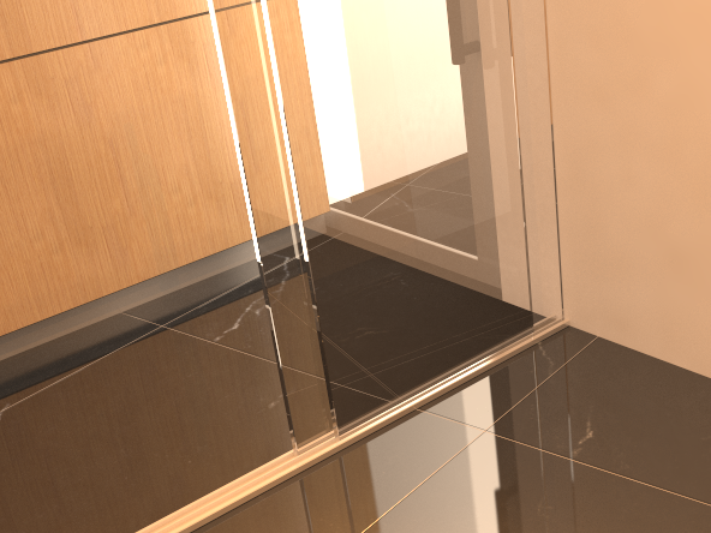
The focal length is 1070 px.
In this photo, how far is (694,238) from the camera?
8.93 feet

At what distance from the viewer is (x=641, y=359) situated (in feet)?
9.79

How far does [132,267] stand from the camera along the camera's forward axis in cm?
370

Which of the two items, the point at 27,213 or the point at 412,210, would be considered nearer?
the point at 412,210

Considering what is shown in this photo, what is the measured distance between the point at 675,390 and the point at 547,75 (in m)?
0.93

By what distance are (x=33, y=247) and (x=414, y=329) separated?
136 centimetres

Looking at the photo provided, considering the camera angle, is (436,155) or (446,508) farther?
(436,155)

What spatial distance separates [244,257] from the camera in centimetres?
403

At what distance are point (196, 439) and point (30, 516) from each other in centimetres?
47

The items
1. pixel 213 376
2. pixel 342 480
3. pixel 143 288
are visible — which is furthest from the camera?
pixel 143 288

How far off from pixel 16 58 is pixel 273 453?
147 centimetres

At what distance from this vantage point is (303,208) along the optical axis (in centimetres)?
253

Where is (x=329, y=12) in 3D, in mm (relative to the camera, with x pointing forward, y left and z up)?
(2442, 57, 576)

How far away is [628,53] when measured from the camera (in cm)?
270

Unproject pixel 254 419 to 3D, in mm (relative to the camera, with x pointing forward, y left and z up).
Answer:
(2977, 282, -427)

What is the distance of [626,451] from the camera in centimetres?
258

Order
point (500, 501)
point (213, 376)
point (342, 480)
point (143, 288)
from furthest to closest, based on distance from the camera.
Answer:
1. point (143, 288)
2. point (213, 376)
3. point (342, 480)
4. point (500, 501)

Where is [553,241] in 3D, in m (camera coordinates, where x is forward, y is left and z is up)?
(3.11, -0.58, 0.07)

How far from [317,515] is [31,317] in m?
1.45

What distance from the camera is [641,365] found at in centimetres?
295

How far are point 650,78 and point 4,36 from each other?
1895 mm

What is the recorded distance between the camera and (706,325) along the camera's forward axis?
279 cm
